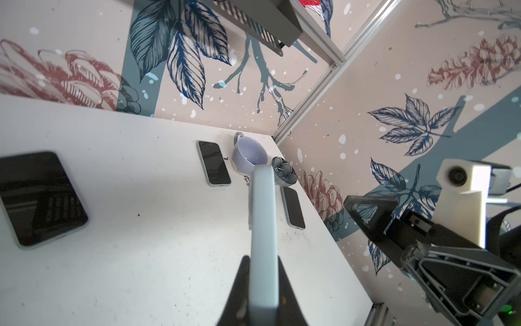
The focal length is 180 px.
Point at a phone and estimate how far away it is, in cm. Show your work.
Location: (218, 177)
Edge pixels: (205, 141), (220, 186)
Apparent span = sqrt((220 - 205)^2 + (186 - 141)^2) = 47 px
True span: about 14.7 cm
Distance = focal length * true span / apparent span = 180 * 14.7 / 47 = 56.3 cm
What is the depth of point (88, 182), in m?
0.33
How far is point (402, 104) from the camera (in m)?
0.59
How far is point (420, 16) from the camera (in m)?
0.56
